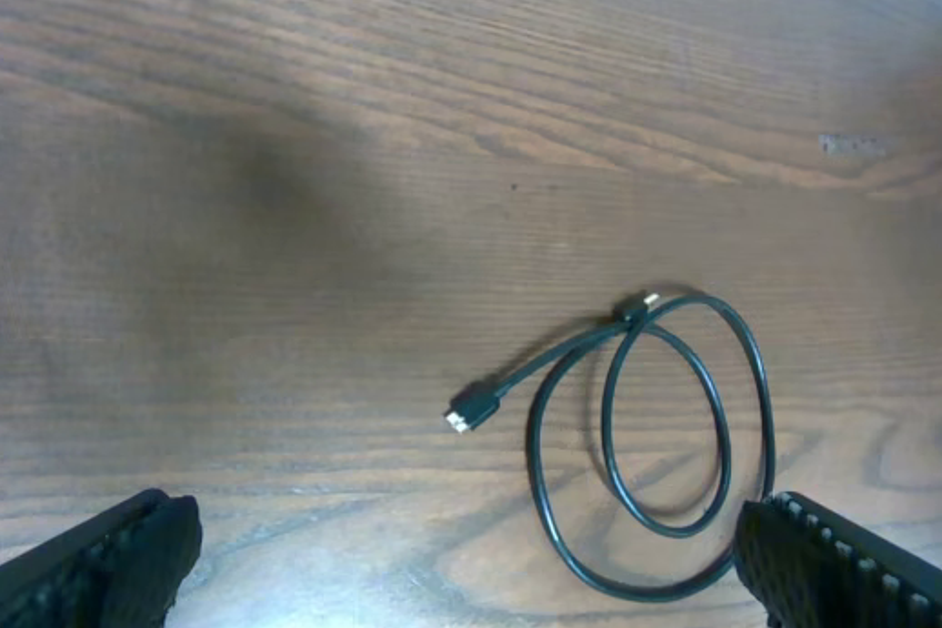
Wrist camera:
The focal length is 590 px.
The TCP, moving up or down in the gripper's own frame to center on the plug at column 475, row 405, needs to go 0.10 m down.
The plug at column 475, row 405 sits 0.20 m from the gripper's fingertips.
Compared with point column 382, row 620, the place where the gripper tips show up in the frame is higher.
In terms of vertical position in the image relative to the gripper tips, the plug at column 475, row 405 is further up.
